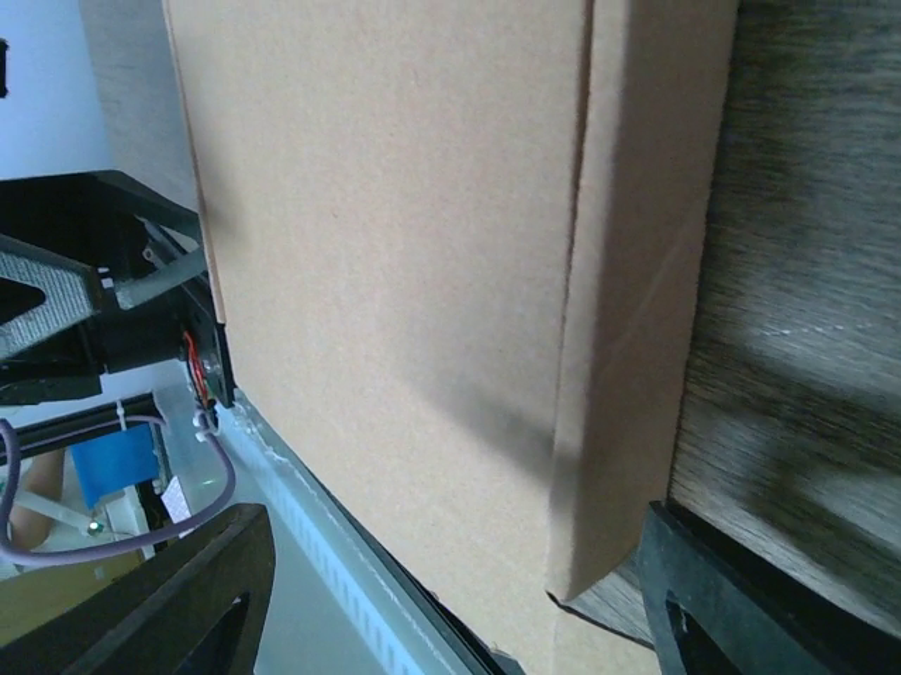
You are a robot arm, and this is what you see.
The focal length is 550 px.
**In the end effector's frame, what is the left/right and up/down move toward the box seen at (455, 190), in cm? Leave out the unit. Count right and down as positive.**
-0.1, -5.4

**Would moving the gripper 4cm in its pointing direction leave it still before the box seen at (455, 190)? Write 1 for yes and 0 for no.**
0

